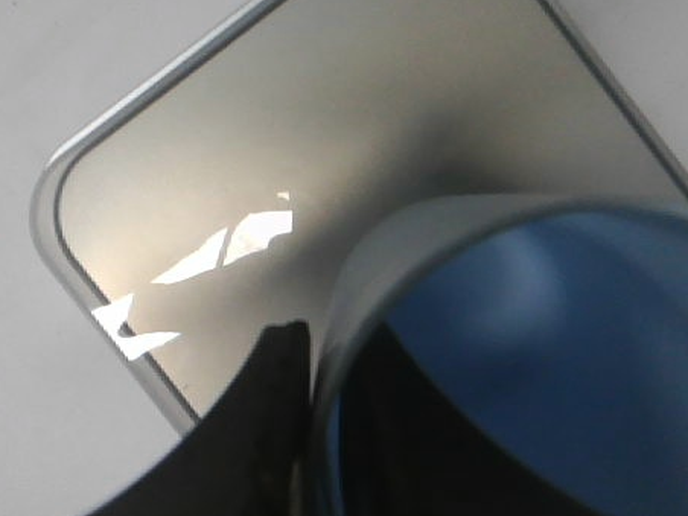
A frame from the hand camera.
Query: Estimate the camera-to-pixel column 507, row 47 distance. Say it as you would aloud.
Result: One hundred eighty-two millimetres.
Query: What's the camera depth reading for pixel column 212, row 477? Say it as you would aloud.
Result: Seventy-six millimetres.
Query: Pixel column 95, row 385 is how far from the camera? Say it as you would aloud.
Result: Two hundred twenty-seven millimetres.
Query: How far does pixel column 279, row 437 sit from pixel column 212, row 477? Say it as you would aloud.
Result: Thirteen millimetres.
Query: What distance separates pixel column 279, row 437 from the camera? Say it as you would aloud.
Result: Eighty-seven millimetres.
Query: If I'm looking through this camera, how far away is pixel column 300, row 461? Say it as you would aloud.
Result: One hundred millimetres.
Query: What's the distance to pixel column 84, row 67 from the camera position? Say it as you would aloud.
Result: Two hundred seventeen millimetres.
